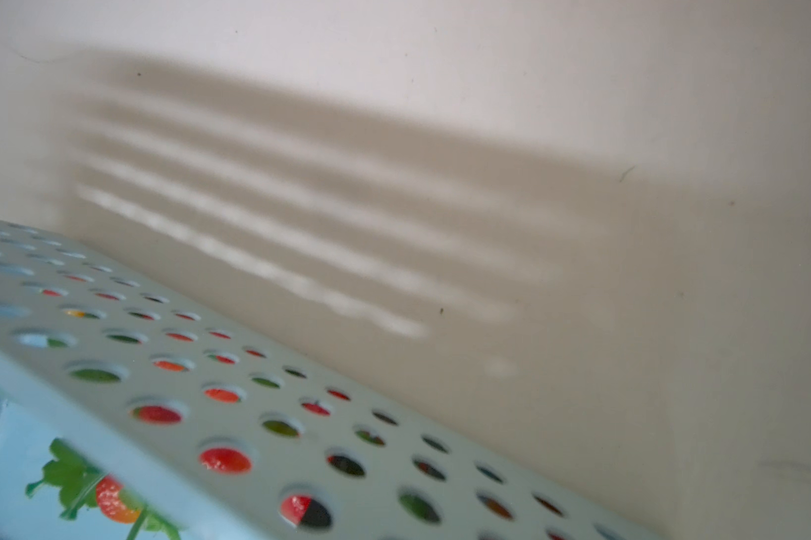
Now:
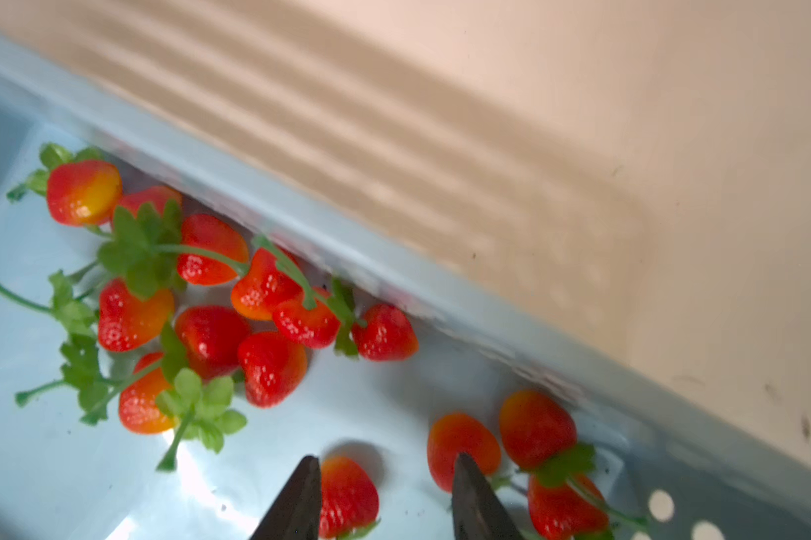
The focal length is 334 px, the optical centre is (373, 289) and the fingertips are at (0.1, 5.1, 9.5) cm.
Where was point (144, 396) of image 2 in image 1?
[113, 490]
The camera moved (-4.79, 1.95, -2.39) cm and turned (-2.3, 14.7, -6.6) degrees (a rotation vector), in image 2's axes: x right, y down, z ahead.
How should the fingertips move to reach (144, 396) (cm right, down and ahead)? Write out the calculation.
In image 1: (113, 490)
Lens distortion: small
With the camera's turn undone = (113, 490) rotated by (2.3, -14.7, 6.6) degrees = (-84, 485)
Disparity in x = -84 - 144 = -228 px
Pixels from centre = -84 - 373 = -457 px
Depth = (focal length × move right - pixels from centre × move ahead) / disparity = (334 × (-4.79) - (-457) × (-2.39)) / (-228) = (-1599.86 - 1092.23) / (-228) = -2692.09 / (-228) = 11.8 cm
Right of the camera ≈ -8.1 cm
Down from the camera ≈ 3.6 cm
Offset = (right, down, depth) - fingertips = (-8.1, 3.6, 11.8) - (0.1, 5.1, 9.5) = (-8.2, -1.5, 2.3) cm
Between the fingers? no
